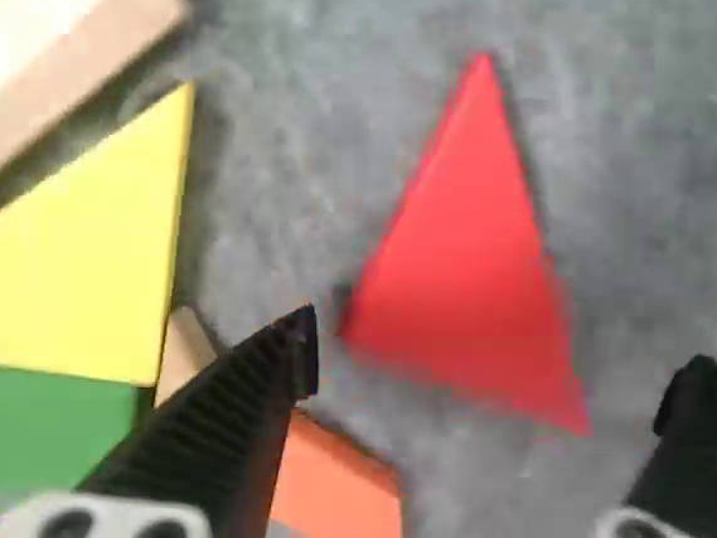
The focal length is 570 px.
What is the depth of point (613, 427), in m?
0.156
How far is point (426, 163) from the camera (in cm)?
11.7
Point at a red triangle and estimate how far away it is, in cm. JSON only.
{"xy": [465, 260], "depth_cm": 12.2}
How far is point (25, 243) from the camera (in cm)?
11.9
